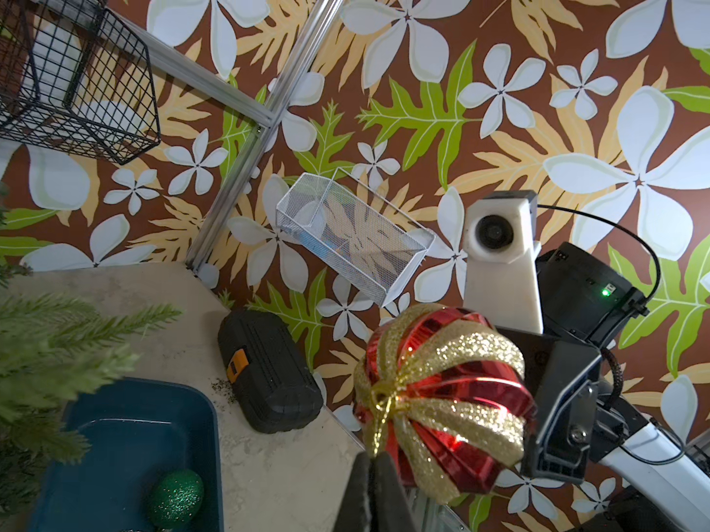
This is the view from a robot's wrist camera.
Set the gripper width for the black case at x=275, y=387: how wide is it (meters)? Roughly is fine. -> I'd say 0.15 meters.
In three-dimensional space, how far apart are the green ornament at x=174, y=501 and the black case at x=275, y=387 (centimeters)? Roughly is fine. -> About 22 centimeters, straight-line.
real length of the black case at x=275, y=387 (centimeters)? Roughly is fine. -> Best guess, 25 centimeters.
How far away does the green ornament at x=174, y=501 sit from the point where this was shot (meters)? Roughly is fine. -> It's 0.37 meters away.
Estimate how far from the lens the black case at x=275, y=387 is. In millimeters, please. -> It's about 578 millimeters away.
